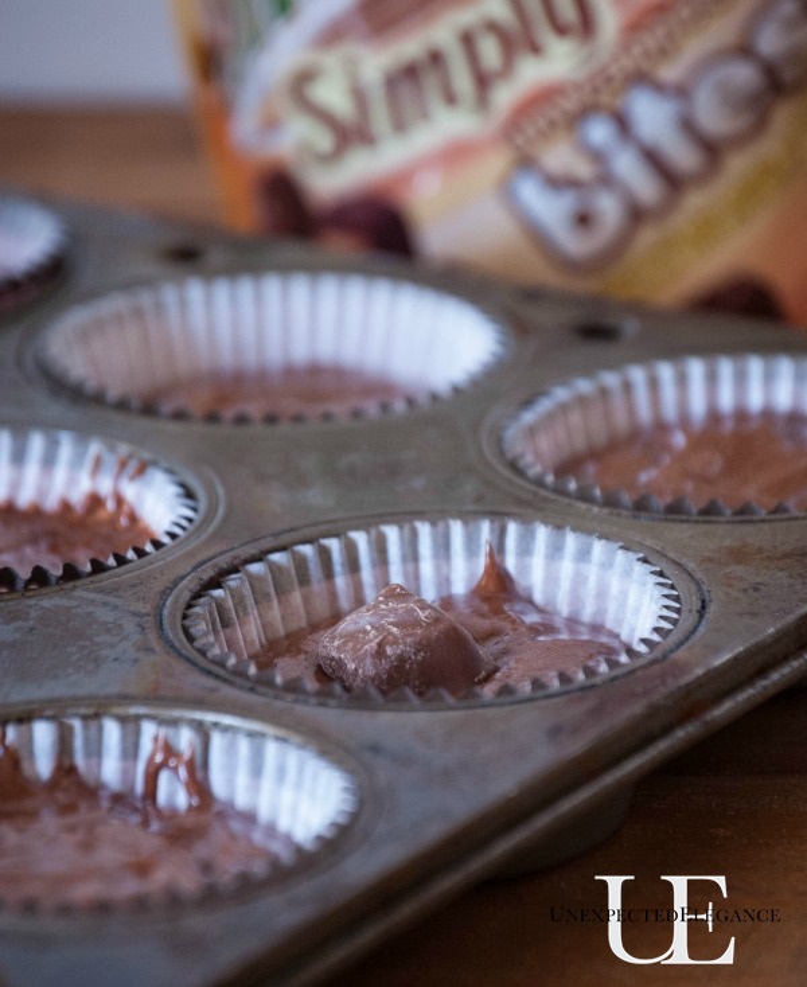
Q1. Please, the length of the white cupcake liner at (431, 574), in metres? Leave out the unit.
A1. 0.07

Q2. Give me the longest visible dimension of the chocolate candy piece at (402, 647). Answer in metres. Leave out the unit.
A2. 0.02

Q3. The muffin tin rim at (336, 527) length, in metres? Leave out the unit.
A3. 0.07

